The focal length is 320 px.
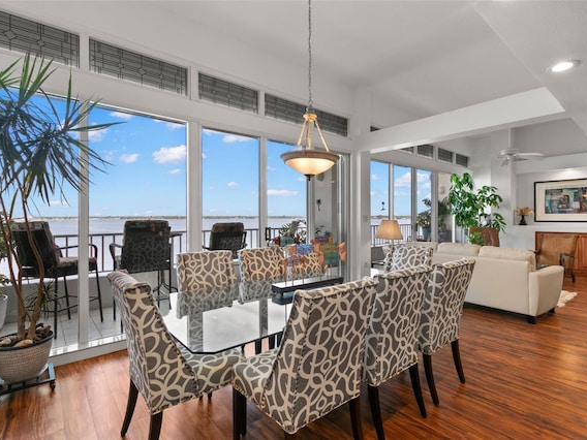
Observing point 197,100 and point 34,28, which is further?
point 197,100

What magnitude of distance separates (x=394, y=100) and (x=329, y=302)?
233 inches

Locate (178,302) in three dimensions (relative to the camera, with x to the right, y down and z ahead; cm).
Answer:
(-92, 66, 262)

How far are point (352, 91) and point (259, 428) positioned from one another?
5365 millimetres

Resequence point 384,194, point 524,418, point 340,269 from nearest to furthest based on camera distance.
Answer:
point 524,418 → point 340,269 → point 384,194

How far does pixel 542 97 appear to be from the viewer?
3.59 meters

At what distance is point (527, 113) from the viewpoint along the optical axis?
371 centimetres

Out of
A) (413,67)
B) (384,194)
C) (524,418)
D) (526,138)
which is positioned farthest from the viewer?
(526,138)

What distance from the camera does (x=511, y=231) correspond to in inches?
323

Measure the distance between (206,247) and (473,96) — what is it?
219 inches

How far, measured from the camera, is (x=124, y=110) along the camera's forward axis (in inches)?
137

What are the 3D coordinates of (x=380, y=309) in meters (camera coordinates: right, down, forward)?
(0.49, 0.50, 1.80)

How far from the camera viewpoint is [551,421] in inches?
81.2

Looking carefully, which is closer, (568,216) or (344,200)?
(344,200)

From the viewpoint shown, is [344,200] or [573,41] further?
[344,200]

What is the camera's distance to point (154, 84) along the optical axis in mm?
3632

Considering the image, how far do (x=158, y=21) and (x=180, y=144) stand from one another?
1327 mm

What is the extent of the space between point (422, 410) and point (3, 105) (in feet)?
11.3

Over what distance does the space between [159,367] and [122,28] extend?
338cm

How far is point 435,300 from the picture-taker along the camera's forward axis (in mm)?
2247

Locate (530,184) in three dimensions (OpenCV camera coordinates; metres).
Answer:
(6.13, -0.92, 8.23)

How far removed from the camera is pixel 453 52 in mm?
4427

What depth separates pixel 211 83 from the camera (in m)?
4.09
